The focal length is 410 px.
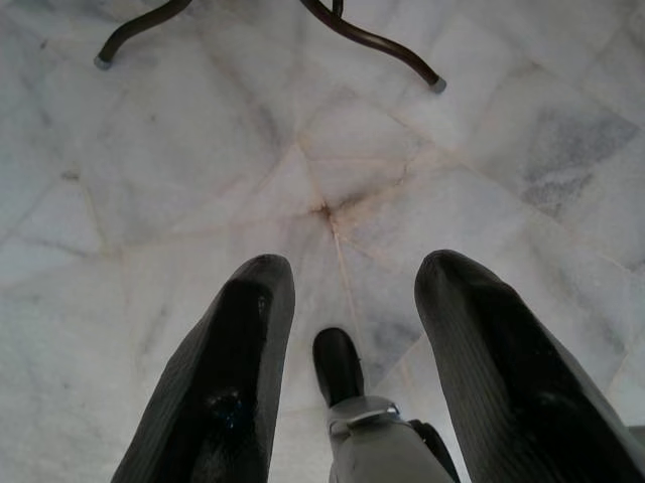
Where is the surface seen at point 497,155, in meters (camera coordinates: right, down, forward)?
(0.304, -0.158, 0.737)

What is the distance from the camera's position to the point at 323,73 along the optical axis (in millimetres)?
764

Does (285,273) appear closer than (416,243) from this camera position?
Yes

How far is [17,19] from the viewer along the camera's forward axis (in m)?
0.829

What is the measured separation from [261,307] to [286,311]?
0.071 feet

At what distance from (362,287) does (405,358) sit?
0.438 feet

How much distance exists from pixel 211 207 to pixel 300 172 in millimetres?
168

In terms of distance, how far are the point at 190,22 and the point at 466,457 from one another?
3.068ft

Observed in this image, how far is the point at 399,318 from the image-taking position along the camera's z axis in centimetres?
66.8

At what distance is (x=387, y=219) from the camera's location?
2.308 feet

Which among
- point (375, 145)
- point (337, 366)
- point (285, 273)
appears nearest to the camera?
point (285, 273)

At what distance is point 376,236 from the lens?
69.7 cm

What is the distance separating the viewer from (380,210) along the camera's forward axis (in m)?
0.707

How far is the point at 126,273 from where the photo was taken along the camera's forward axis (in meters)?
0.685

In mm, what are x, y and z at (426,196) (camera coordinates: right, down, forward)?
(170, -80, 714)

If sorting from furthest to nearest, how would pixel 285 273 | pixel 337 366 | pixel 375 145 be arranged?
pixel 375 145
pixel 337 366
pixel 285 273

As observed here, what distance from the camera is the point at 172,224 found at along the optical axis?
27.58 inches

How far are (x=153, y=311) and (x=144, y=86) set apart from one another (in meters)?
0.435

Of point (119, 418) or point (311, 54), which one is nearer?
point (119, 418)

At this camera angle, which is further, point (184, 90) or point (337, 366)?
point (184, 90)

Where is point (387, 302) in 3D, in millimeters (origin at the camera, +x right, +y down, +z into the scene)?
(96, 99, 673)

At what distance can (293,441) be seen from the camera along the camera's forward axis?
2.063ft

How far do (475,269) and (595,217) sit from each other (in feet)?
2.528
